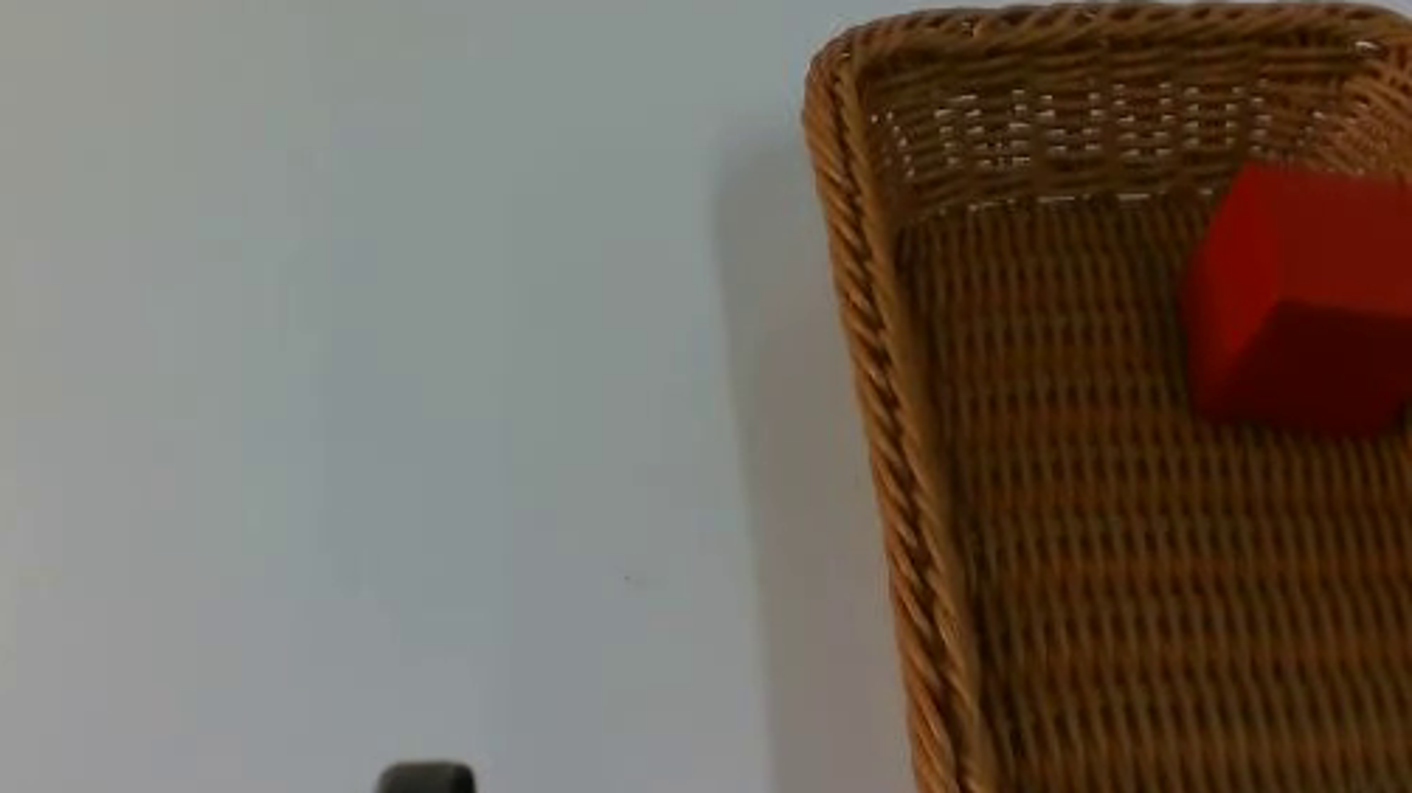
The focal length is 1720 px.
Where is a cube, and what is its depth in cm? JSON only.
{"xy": [1300, 296], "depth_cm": 44.0}
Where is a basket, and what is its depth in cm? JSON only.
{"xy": [893, 406], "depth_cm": 42.8}
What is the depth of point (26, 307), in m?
0.552
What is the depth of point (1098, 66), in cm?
52.2
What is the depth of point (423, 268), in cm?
55.4
